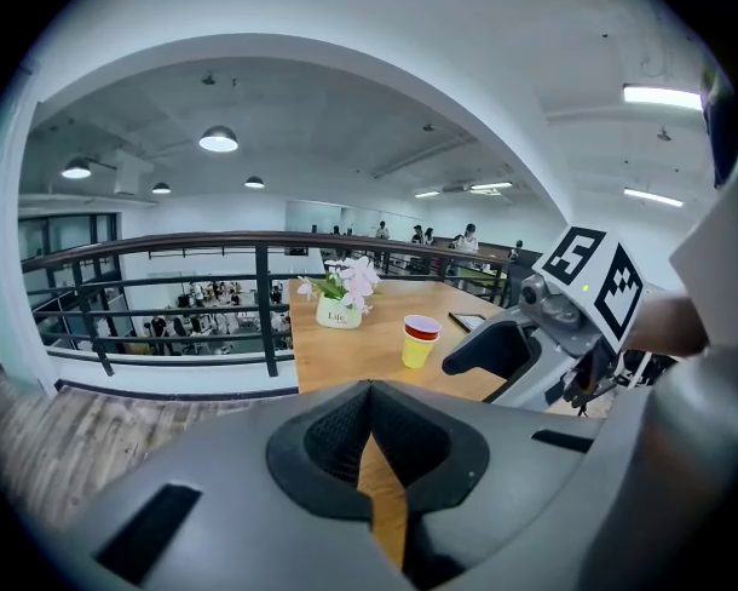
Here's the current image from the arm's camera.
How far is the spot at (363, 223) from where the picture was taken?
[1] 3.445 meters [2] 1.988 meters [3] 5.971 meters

[3] 5.971 meters

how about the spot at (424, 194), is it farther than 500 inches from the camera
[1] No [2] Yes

[1] No

